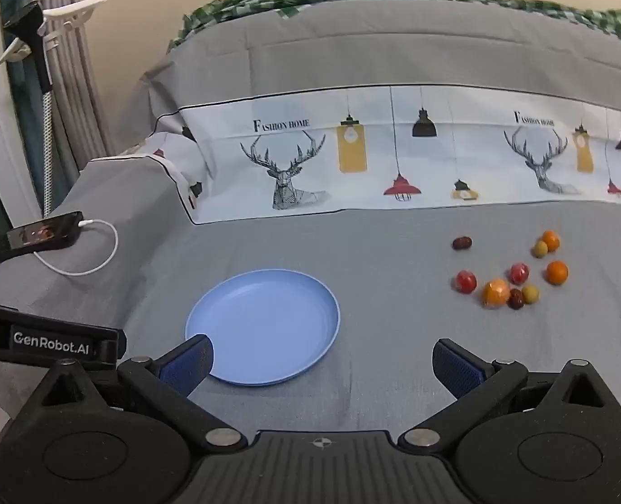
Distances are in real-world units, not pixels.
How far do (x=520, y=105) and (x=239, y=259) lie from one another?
2.369 feet

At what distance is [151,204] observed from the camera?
0.55 m

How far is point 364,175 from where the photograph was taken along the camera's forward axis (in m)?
0.72

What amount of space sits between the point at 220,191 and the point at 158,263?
0.841ft

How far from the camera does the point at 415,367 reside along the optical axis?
0.35 metres

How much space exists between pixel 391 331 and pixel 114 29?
46.75 inches

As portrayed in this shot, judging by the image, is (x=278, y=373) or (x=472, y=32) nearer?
(x=278, y=373)

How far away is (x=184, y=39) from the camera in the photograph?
0.72 m

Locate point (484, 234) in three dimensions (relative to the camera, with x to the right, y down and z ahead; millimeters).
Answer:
(310, -32, 546)

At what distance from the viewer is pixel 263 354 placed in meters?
0.39

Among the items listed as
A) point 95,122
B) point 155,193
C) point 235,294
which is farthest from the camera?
point 95,122

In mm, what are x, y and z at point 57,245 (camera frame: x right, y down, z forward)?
(-345, -11, 366)

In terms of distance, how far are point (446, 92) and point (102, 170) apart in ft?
2.46

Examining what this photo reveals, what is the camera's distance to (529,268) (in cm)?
46.0

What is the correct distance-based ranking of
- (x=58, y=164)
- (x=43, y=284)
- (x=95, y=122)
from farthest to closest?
(x=95, y=122), (x=58, y=164), (x=43, y=284)

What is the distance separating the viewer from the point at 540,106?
628 millimetres

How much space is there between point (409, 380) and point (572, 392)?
0.29 meters

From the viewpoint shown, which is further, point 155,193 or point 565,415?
point 155,193

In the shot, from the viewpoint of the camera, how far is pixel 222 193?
748mm

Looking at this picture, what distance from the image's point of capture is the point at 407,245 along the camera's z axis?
549 mm

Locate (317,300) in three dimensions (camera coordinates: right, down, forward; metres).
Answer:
(0.010, 0.065, 0.452)

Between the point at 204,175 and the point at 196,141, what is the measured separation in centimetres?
8.4

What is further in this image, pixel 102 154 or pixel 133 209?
pixel 102 154
